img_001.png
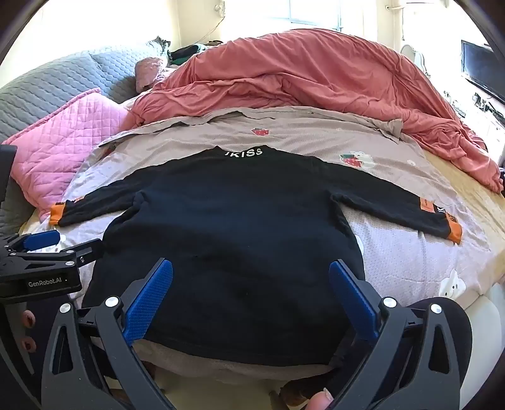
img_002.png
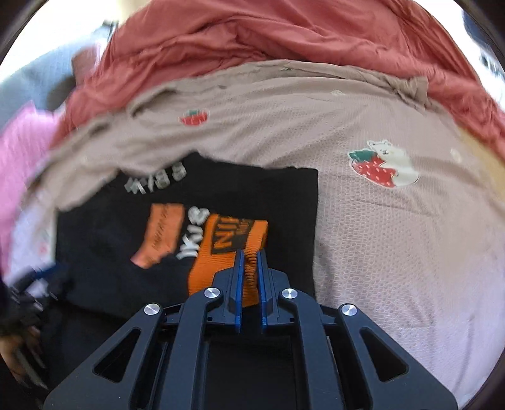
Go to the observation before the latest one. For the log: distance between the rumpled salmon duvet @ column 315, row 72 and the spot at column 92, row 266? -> 93.5 centimeters
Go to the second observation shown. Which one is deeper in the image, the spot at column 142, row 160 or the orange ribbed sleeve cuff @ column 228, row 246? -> the spot at column 142, row 160
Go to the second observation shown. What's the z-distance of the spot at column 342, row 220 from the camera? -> 16.9 centimeters
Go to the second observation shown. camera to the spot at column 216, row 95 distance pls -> 34.3 centimeters
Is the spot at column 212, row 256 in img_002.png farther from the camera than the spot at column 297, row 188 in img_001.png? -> nope
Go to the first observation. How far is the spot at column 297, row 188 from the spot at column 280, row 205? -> 5.8 centimeters
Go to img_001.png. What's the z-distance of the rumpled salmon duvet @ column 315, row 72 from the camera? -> 62.0 centimeters
